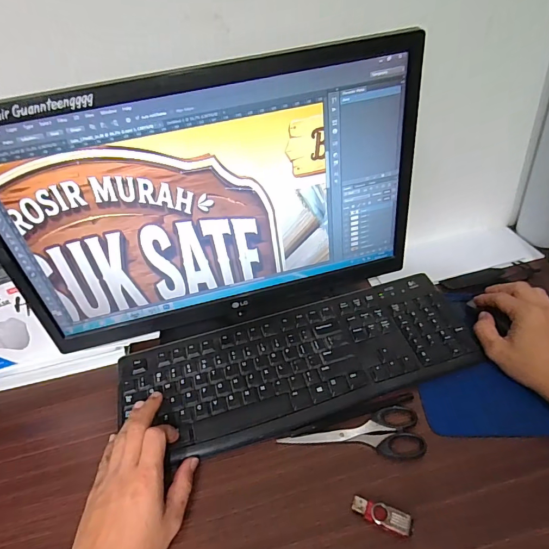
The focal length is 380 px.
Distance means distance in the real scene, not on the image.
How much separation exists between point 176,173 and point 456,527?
0.418 meters

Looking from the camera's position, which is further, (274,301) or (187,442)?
(274,301)

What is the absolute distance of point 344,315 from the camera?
1.693 feet

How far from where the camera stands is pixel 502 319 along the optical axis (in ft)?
1.541

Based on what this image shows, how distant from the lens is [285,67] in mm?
339

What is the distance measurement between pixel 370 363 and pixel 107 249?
12.85 inches

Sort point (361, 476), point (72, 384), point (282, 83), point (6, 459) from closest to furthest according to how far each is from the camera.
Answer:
point (282, 83) < point (361, 476) < point (6, 459) < point (72, 384)

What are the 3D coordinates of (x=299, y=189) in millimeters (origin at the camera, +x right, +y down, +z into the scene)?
(26, -90, 408)

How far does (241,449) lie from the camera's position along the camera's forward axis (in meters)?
0.419

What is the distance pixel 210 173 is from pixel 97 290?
184 mm

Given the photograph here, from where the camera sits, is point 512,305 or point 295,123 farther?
point 512,305

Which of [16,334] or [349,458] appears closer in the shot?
[349,458]

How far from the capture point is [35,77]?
0.392 m

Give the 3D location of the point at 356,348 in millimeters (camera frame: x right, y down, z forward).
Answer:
(103, 92, 480)

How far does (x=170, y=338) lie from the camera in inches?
21.67

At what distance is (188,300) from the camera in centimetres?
45.9

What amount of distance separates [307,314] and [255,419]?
156mm

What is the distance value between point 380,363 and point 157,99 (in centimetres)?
37.1

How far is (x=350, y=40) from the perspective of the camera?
0.342 m

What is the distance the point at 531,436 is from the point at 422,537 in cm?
16.9

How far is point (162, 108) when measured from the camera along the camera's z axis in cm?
33.3

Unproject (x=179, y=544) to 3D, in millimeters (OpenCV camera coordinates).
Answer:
(-91, 256, 364)

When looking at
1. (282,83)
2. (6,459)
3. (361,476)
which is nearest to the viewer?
(282,83)
